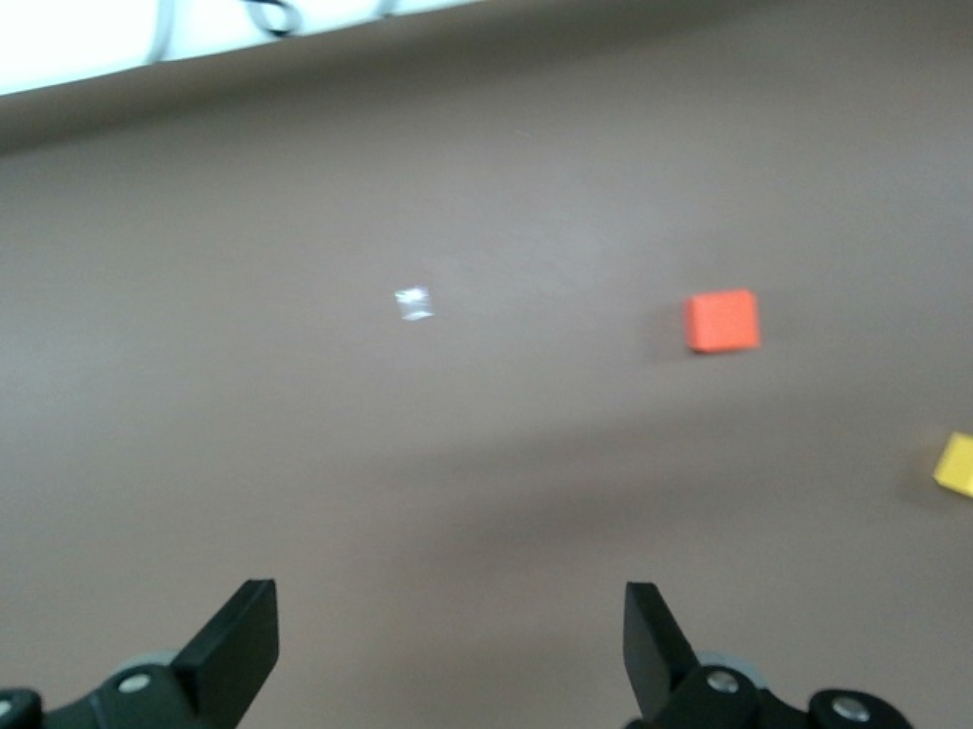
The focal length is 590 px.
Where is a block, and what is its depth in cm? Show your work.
Pixel: (721, 318)
Endpoints: (686, 325), (757, 318)
Size in the image = √((757 − 686)² + (325 − 318)²) = 71 px
True size ≈ 6.1 cm
Distance from the camera = focal length × true size / size in the image = 590 × 6.1 / 71 = 50.7 cm
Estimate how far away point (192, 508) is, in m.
0.624
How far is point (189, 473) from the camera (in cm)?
62.2
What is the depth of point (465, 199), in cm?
58.1
